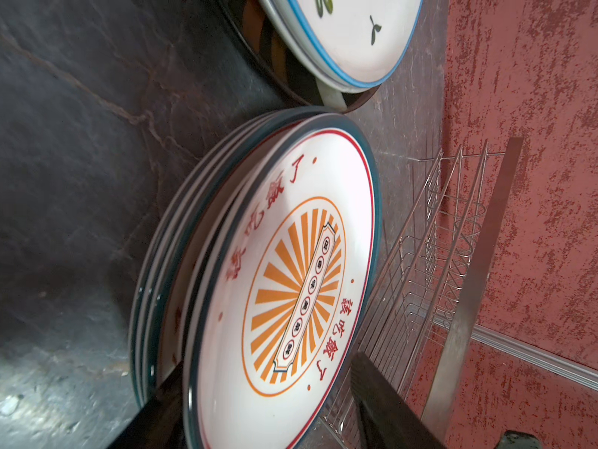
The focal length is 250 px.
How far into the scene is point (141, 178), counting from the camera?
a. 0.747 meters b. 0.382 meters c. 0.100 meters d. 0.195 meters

c.

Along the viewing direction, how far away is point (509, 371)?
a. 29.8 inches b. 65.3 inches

a.

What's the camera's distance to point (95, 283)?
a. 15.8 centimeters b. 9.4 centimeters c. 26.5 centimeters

b.

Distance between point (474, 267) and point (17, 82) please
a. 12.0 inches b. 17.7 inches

a.

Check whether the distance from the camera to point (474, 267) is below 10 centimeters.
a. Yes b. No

b.

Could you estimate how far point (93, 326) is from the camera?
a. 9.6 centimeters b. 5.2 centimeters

a.

